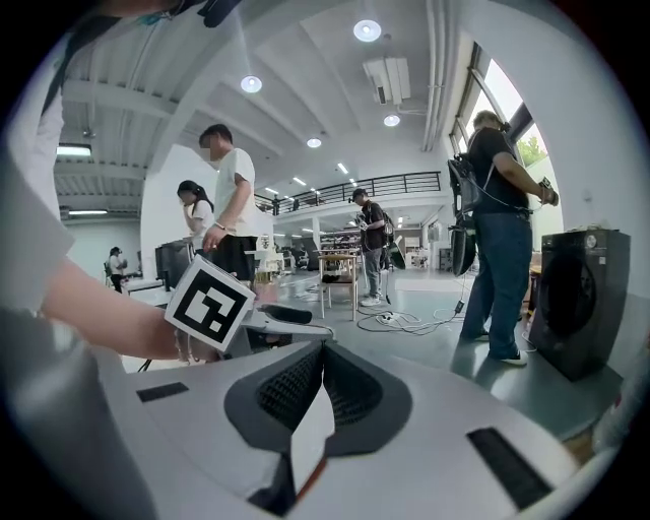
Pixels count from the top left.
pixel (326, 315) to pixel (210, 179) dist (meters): 4.54
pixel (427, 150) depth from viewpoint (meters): 4.70
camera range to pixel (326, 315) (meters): 1.81
